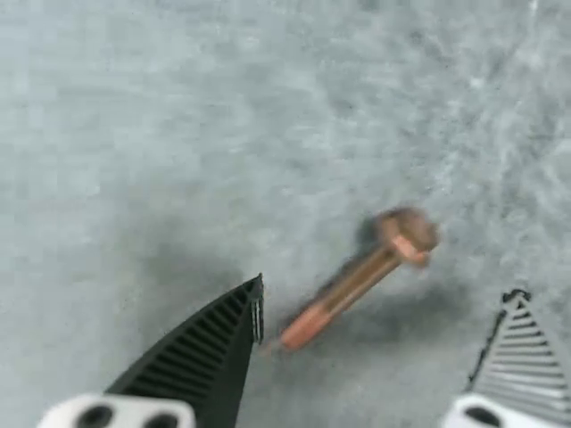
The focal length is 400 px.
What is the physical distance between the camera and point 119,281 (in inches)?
7.73

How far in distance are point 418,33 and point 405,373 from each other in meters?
0.12

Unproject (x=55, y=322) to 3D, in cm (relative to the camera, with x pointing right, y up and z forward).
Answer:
(-13.0, -6.1, 22.8)

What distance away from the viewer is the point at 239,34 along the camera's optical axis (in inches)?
5.37

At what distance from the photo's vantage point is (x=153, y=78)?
0.507ft

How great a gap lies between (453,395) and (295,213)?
0.09 m

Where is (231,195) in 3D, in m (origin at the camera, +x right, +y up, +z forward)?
(-0.021, 0.007, 0.157)

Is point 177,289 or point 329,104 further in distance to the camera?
point 177,289

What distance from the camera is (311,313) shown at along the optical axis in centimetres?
14.9

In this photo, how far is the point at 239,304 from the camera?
0.11 metres

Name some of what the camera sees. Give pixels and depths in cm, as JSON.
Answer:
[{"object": "mat", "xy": [135, 106], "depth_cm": 16.2}, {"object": "bolt", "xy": [357, 275], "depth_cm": 13.8}]

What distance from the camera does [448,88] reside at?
0.12 metres

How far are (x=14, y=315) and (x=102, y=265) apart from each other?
0.09 m

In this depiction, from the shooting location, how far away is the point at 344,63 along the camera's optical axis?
126 millimetres

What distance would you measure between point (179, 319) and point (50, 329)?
9.7cm

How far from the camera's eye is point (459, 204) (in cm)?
12.5

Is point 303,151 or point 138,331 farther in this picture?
point 138,331
